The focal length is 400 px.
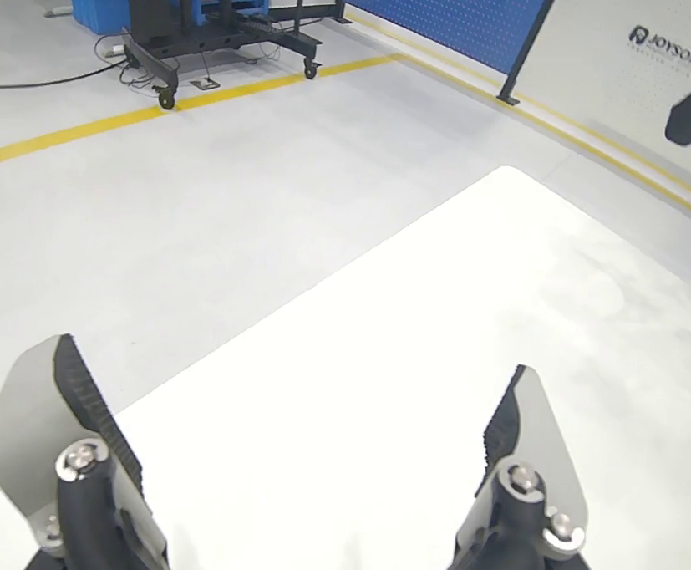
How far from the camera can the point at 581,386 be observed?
44.3cm

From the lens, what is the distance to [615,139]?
279.7cm

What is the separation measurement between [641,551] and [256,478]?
34.2cm

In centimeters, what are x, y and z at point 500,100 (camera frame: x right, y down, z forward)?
(108.1, -128.4, 309.3)

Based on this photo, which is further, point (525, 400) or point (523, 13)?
point (523, 13)

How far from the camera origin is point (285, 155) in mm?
1853

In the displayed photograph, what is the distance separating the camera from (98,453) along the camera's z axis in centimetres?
7.8

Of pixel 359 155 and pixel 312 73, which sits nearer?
pixel 359 155

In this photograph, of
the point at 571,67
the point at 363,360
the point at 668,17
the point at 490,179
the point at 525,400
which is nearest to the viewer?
the point at 525,400

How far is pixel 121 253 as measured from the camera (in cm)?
121.2

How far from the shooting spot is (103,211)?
132.7 centimetres

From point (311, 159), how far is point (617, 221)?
1.58 meters

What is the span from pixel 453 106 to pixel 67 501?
9.925ft

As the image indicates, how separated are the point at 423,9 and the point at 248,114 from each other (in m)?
1.96

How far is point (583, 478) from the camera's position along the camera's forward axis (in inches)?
14.18

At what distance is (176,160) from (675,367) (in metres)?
1.68

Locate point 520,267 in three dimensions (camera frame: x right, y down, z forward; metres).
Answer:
(0.236, -0.022, 0.567)

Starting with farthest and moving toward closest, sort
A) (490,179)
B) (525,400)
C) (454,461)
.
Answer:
(490,179) → (454,461) → (525,400)

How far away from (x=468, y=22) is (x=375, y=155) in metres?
1.74

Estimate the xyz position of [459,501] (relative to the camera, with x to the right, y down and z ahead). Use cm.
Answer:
(9.4, 17.4, 30.8)

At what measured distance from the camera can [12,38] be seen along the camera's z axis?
2.14m

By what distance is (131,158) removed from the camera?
61.97 inches
